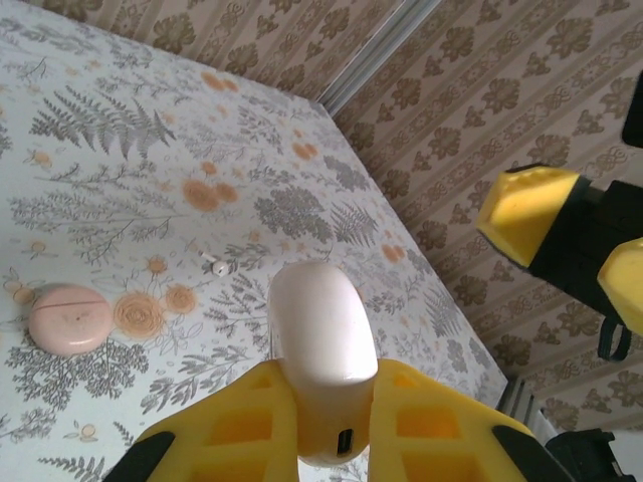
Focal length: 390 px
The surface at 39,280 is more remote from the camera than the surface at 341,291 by 19 centimetres.
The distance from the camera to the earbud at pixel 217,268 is 39 centimetres.
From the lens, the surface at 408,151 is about 86 centimetres away.
